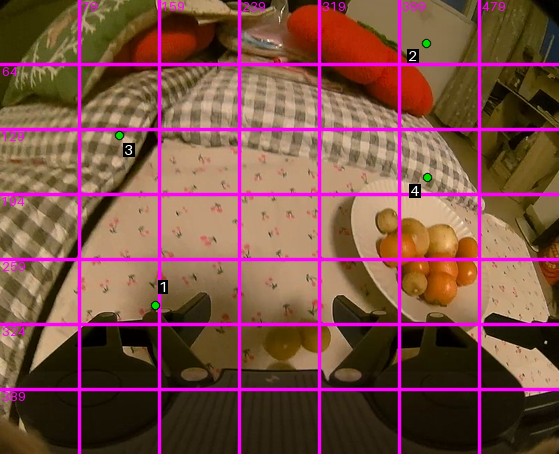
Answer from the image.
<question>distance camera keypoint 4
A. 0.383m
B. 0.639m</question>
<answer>A</answer>
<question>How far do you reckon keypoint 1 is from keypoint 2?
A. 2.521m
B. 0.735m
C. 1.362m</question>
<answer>A</answer>
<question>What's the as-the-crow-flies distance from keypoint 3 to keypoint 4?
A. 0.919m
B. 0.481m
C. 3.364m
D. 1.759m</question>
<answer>B</answer>
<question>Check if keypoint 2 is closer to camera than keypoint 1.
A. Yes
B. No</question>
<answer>B</answer>
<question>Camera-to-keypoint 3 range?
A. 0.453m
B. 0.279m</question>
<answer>B</answer>
